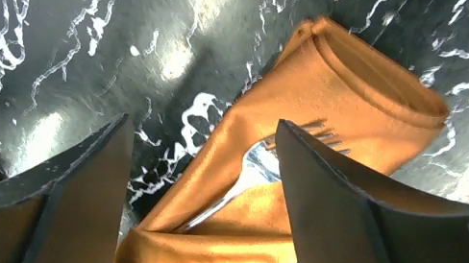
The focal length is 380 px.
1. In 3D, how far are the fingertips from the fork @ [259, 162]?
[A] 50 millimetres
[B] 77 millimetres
B
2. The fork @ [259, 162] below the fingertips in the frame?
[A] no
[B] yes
B
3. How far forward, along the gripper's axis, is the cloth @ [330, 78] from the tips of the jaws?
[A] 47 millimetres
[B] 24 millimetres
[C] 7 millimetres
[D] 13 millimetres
B
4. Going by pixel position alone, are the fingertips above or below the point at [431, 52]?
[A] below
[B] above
A
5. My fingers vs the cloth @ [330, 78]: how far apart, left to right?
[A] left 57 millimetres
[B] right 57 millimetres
B
